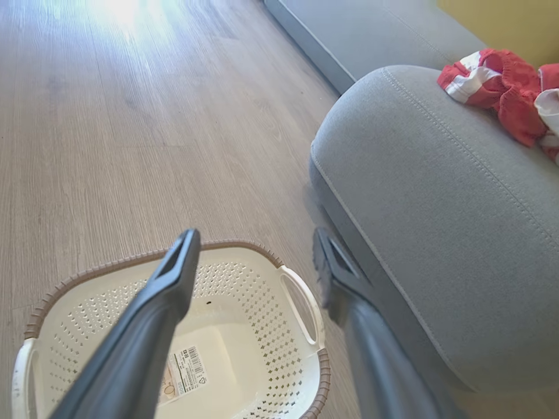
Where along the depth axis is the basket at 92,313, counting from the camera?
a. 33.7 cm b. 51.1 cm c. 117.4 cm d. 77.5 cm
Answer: a.
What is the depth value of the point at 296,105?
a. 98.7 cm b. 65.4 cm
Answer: a.
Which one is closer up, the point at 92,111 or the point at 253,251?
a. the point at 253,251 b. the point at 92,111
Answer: a.
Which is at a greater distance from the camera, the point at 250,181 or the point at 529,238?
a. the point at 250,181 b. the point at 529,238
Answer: a.
